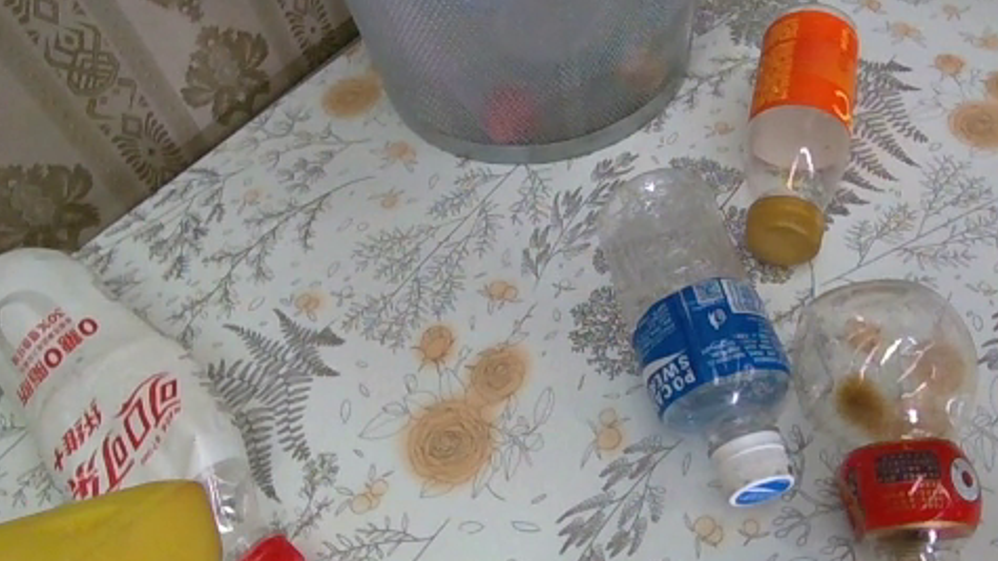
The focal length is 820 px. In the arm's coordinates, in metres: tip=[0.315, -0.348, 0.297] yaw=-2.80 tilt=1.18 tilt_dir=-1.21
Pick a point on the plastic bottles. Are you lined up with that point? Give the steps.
Plastic bottles: at (700, 354)
Where the gripper would land if lowered vertically: below the picture
Gap right in the picture ≈ 0.023 m
Gap up in the picture ≈ 0.150 m
Picture right, in the arm's axes = (cos(yaw), sin(yaw)) = (cos(-2.80), sin(-2.80)) = (-0.942, -0.335)
Picture up, in the arm's axes = (-sin(yaw), cos(yaw)) = (0.335, -0.942)
Move = gap right × picture right + gap up × picture up = 0.023 × (-0.942, -0.335) + 0.150 × (0.335, -0.942) = (0.029, -0.149) m
Target = tip + move = (0.315, -0.348) + (0.029, -0.149) = (0.344, -0.497) m
Distance to move = √(0.029² + (-0.149)²) = 0.152 m
Lined up (within 0.02 m)? 0.152 ≥ 0.02, so no
